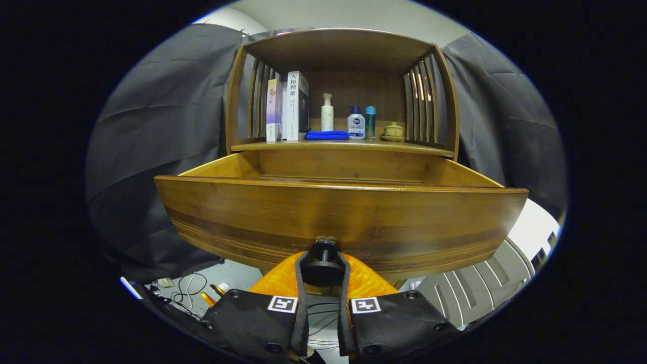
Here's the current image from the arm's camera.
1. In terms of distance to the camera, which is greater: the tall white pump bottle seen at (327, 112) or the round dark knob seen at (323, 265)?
the tall white pump bottle
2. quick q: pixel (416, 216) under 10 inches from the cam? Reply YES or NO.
YES
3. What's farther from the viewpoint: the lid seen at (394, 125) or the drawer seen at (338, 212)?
the lid
